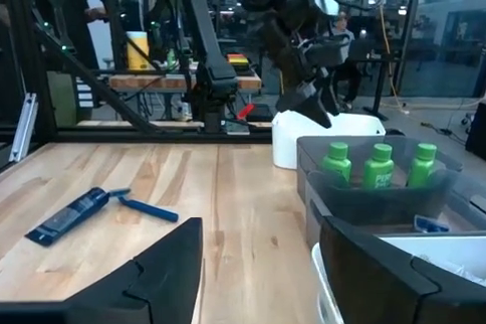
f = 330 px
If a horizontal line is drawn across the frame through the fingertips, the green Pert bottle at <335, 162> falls above it.
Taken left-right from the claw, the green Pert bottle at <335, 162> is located 11.3 centimeters to the right.
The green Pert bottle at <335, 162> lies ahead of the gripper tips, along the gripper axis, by 30.1 centimeters.
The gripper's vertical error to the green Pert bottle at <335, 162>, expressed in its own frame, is 7.0 centimeters down.
